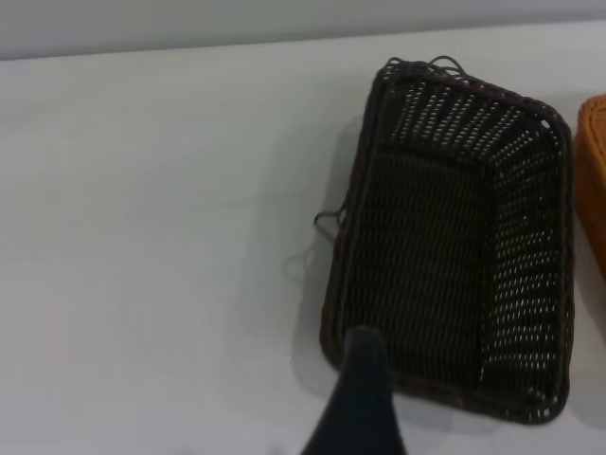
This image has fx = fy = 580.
Operator: In this picture, how far from the camera is the black basket seen at (x=454, y=246)? Measure in inches. Round it.
Robot: 21 inches.
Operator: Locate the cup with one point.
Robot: Not found.
Operator: Between pixel (x=124, y=150) and pixel (x=138, y=239), how far is it? Measure in inches. Round it.
Robot: 4 inches.
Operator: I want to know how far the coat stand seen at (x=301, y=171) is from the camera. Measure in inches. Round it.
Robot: Not in the image.
